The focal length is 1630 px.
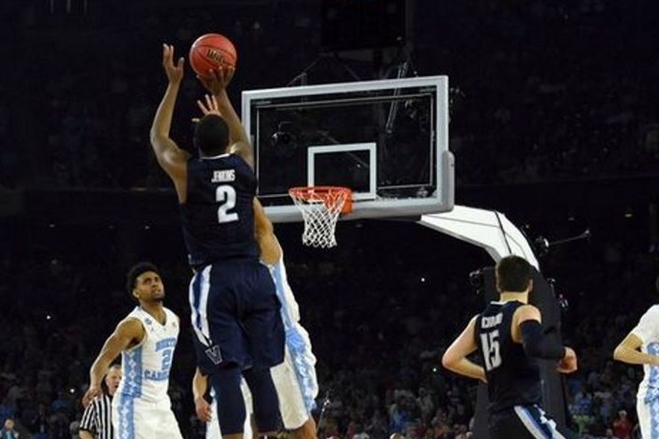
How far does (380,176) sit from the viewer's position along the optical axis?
16.6m

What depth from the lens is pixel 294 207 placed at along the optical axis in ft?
53.3

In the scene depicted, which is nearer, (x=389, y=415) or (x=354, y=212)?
(x=354, y=212)

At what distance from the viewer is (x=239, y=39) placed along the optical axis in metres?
32.1

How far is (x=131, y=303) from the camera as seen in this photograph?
3093 cm

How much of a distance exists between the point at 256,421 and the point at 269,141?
800 centimetres

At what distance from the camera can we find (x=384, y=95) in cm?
1661

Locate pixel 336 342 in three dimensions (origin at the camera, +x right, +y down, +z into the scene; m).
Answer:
(0.13, 2.23, 29.53)

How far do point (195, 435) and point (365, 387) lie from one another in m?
3.06

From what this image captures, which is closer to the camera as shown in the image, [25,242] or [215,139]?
[215,139]

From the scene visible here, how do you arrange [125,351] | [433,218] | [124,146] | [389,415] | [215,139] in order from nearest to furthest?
1. [215,139]
2. [125,351]
3. [433,218]
4. [389,415]
5. [124,146]

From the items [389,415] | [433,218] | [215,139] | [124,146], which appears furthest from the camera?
[124,146]

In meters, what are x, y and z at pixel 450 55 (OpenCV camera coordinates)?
(2.31, -3.12, 31.00)

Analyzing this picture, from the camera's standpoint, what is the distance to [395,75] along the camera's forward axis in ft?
59.6

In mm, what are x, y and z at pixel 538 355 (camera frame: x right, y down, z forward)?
(1093, 710, 8526)

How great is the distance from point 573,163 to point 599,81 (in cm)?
195

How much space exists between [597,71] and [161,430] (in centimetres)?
2020

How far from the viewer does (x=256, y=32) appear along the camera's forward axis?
3207cm

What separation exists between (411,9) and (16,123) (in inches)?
641

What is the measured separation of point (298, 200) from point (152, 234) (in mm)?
16588

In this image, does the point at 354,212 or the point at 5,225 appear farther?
the point at 5,225

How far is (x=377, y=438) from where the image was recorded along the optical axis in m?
25.2

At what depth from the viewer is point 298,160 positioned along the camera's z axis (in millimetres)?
17377
